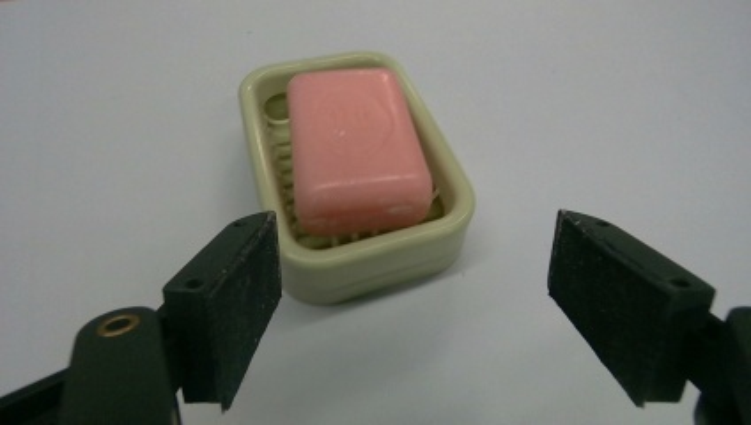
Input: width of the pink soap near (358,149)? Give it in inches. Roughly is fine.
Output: 2 in
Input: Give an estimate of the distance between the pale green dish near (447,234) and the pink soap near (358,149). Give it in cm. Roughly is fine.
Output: 5 cm
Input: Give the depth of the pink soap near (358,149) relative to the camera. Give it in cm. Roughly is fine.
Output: 15 cm
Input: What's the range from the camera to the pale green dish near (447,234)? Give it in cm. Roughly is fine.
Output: 15 cm
